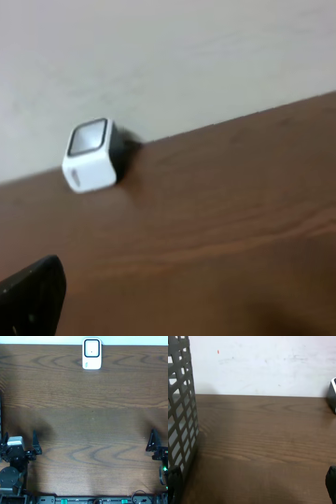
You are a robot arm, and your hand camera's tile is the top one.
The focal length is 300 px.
Prompt: The gripper needs to line up with the scanner at (90, 155); what side-to-side move does that take (cm)? Roughly is fine. Leave out the unit. Count right as positive.
Response: -20

Prompt: Along the tool's pointing axis, how far past the tip is the scanner at (90, 155) (cm)? Roughly is fine. Leave out the unit.
Response: 39

